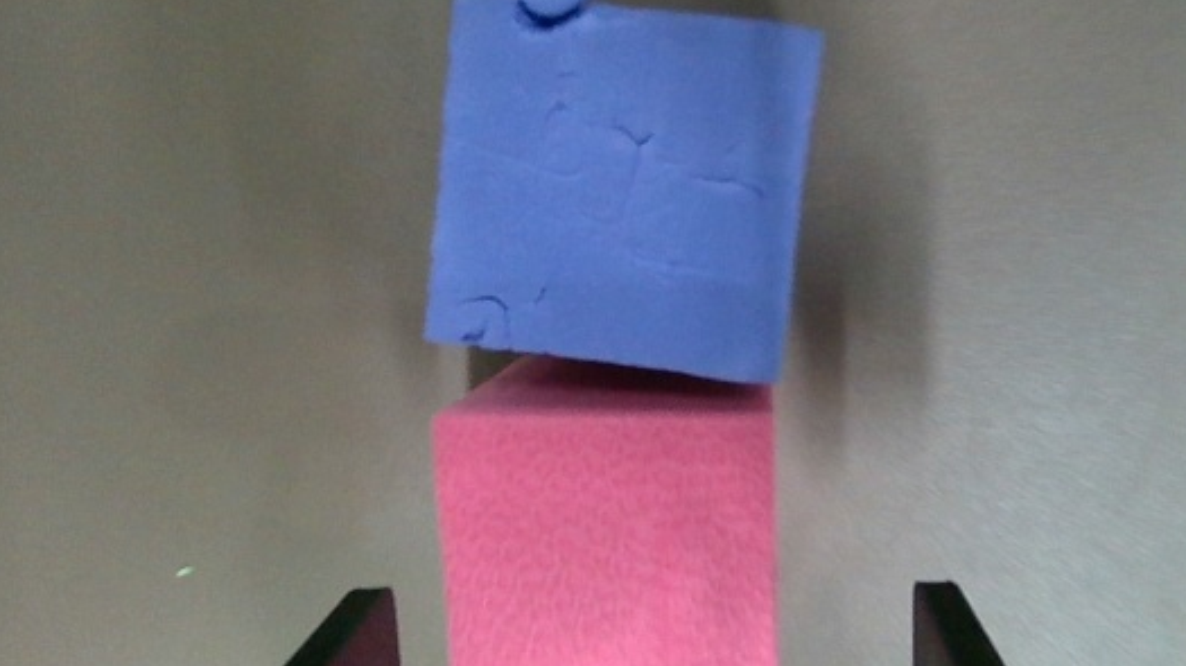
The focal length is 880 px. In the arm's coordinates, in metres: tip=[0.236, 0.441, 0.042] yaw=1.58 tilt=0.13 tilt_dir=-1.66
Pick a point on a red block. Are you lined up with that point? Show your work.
Red block: at (608, 556)
Spot straight below the gripper: (657, 594)
Gap right in the picture ≈ -0.005 m
Gap up in the picture ≈ 0.014 m
Picture right, in the arm's axes = (cos(yaw), sin(yaw)) = (cos(1.58), sin(1.58)) = (-0.009, 1.000)
Picture up, in the arm's axes = (-sin(yaw), cos(yaw)) = (-1.000, -0.009)
Move = gap right · picture right + gap up · picture up = -0.005 · (-0.009, 1.000) + 0.014 · (-1.000, -0.009) = (-0.014, -0.005) m
New position = tip + move = (0.236, 0.441) + (-0.014, -0.005) = (0.222, 0.436) m
Distance to move = √((-0.014)² + (-0.005)²) = 0.015 m
Lined up (within 0.02 m)? 0.015 < 0.02, so yes
